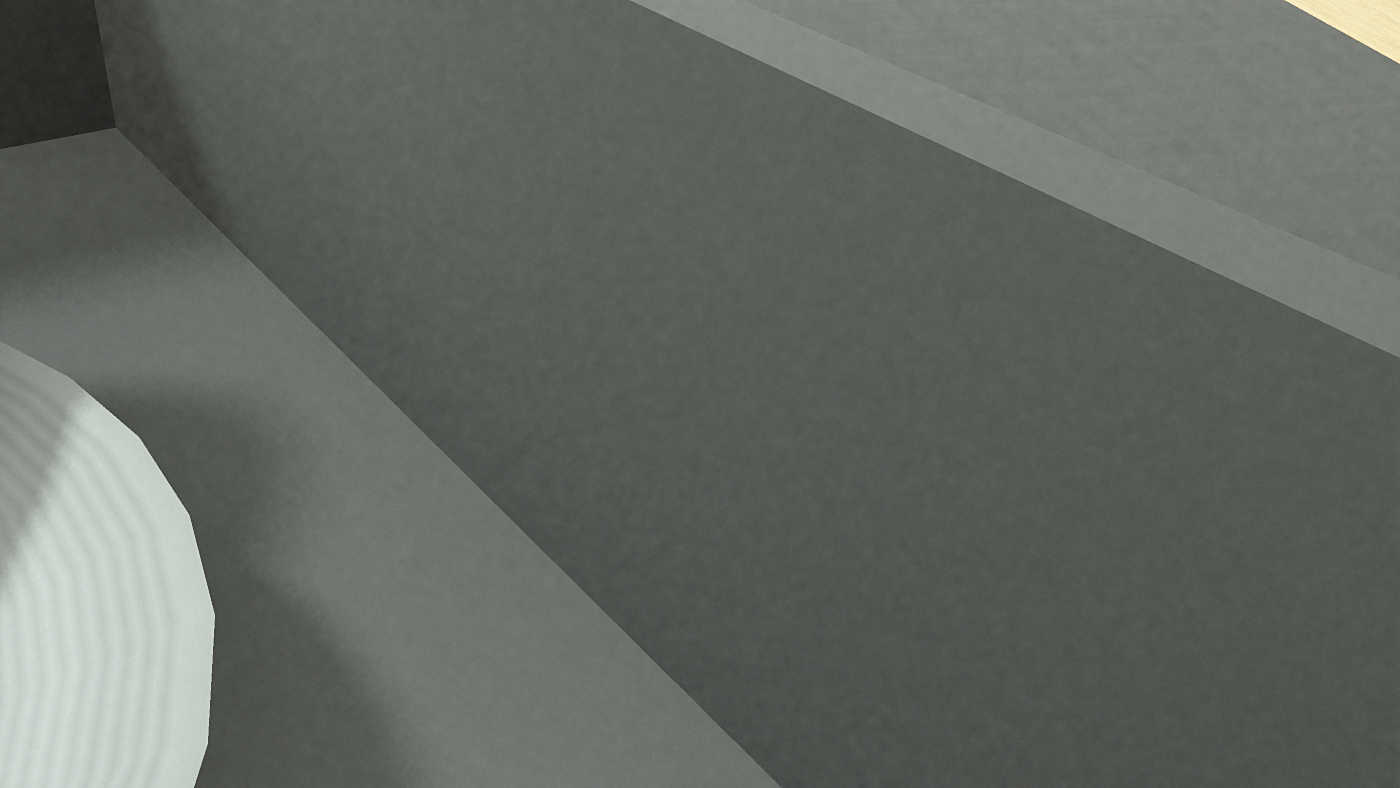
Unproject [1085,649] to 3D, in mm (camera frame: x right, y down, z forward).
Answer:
(28, 18, 116)

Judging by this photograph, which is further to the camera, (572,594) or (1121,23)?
(1121,23)

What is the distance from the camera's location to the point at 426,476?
0.681ft

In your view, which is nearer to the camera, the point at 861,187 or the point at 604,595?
the point at 861,187

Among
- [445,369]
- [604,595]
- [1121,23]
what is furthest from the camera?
[1121,23]

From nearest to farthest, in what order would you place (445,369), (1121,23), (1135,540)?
(1135,540)
(445,369)
(1121,23)

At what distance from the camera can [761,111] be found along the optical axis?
13.2 cm

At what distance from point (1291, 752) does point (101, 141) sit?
10.39 inches

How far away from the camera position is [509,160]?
173mm

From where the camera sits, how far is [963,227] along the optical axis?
0.376 feet

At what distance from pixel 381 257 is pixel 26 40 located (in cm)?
12.7

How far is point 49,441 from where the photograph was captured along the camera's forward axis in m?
0.181

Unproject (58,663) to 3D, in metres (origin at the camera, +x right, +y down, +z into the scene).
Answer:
(-0.060, 0.025, 0.151)

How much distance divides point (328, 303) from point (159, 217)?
59 mm

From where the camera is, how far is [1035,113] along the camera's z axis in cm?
33.8

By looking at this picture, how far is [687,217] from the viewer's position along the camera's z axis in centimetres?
14.6

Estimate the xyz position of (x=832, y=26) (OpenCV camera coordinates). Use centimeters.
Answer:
(3.2, -8.8, 38.8)

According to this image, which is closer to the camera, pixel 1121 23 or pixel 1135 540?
pixel 1135 540

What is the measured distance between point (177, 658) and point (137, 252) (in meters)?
0.135

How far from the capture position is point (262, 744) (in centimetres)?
16.4

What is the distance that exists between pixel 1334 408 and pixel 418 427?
14.6cm

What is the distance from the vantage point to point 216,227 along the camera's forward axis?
27.4cm

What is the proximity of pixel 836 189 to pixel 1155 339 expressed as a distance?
0.106 ft
